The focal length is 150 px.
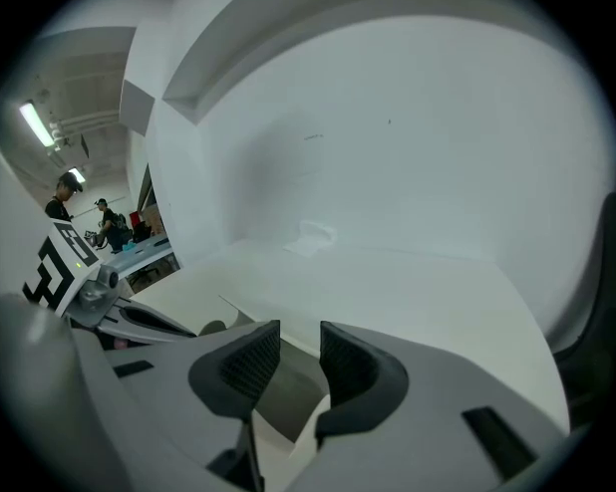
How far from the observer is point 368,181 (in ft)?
0.98

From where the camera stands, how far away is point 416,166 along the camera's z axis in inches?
9.43

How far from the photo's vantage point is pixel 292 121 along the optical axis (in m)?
0.32

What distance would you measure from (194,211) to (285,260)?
1.824 ft

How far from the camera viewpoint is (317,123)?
0.29m

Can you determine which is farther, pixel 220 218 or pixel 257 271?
pixel 220 218

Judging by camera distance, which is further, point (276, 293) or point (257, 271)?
point (257, 271)

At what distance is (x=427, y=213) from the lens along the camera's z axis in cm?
26.3

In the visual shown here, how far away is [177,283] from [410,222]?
58.1cm

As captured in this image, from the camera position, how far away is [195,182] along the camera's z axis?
1.870 ft

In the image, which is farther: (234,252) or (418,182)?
(234,252)

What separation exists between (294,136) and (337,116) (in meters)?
0.12

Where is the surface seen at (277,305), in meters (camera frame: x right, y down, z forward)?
(-0.049, 0.096, 0.230)

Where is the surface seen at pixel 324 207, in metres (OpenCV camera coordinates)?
(0.042, -0.099, 0.378)

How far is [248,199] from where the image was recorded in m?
0.51

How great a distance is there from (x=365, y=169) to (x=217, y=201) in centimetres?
63.0

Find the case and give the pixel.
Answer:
(285, 384)

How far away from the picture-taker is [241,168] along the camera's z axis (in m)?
0.46
